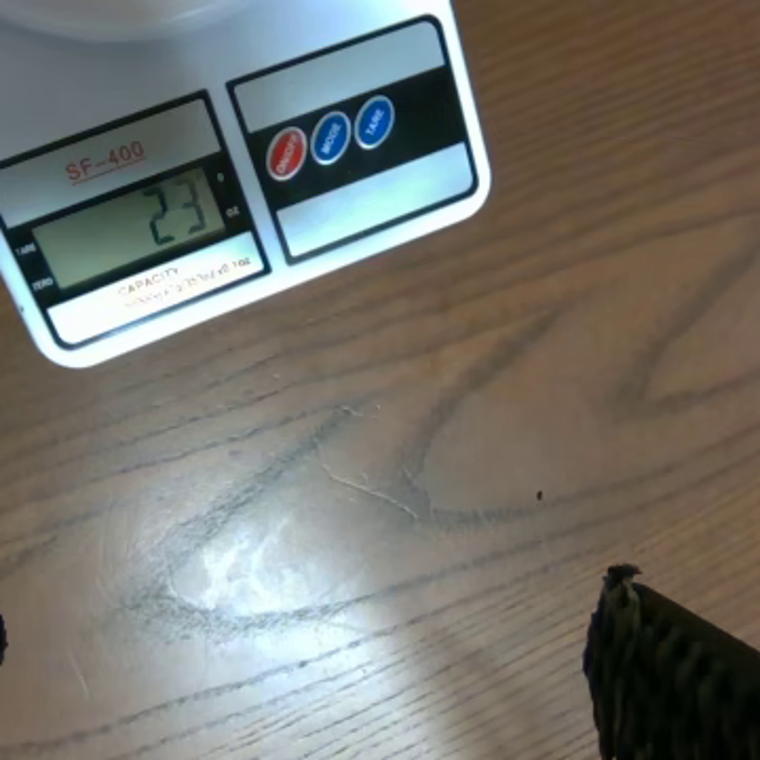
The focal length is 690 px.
Is the gap between the fingertips and the scale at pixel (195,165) smaller than 2 inches?
No.
